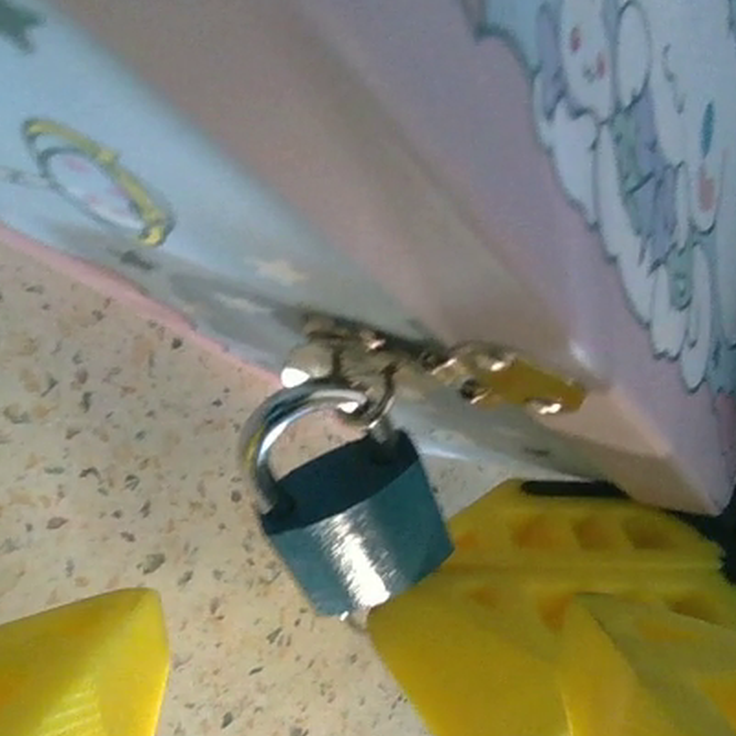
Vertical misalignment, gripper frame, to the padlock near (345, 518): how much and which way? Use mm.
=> Up: 13 millimetres
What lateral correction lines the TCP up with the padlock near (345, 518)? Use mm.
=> Left: 2 millimetres
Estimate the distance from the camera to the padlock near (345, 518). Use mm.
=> 93 millimetres
